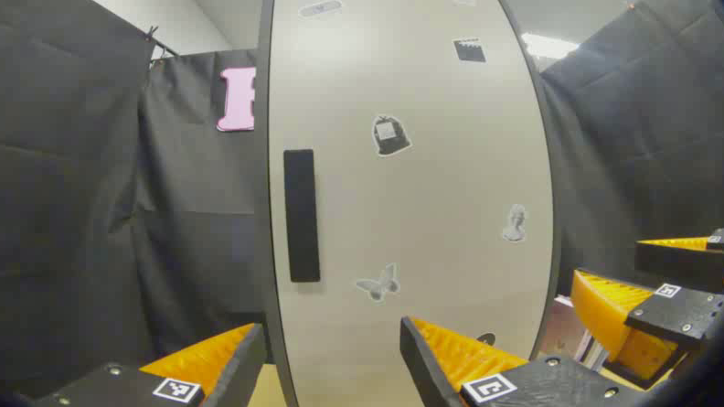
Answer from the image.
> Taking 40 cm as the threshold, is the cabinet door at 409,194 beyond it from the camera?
No.
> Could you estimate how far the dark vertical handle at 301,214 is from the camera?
30.7 cm.
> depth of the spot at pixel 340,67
32.1 cm.
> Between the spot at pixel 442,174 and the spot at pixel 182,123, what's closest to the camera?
The spot at pixel 442,174.
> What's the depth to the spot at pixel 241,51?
110.7 cm.
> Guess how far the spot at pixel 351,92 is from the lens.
32.2 cm.
